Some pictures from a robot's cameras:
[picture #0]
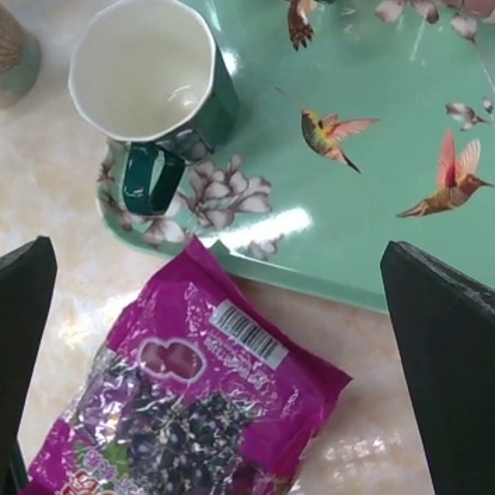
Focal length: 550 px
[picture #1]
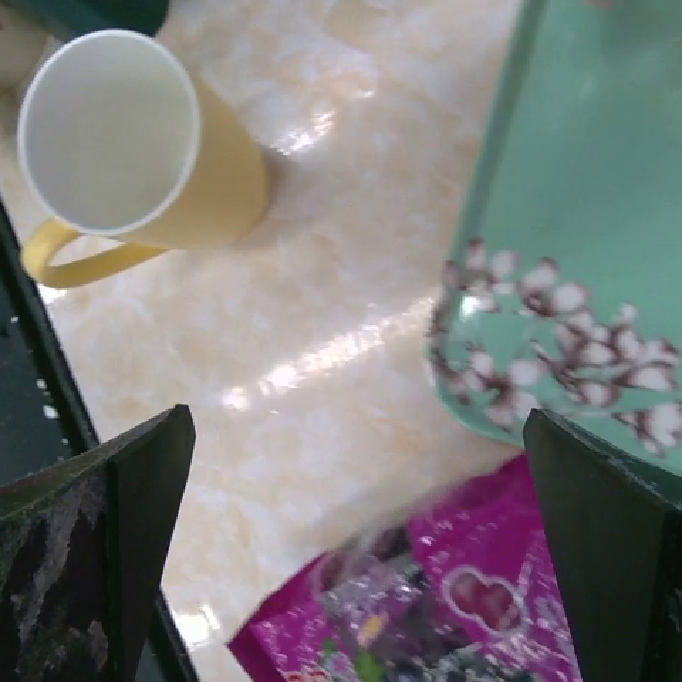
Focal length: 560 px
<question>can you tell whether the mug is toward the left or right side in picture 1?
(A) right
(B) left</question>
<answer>B</answer>
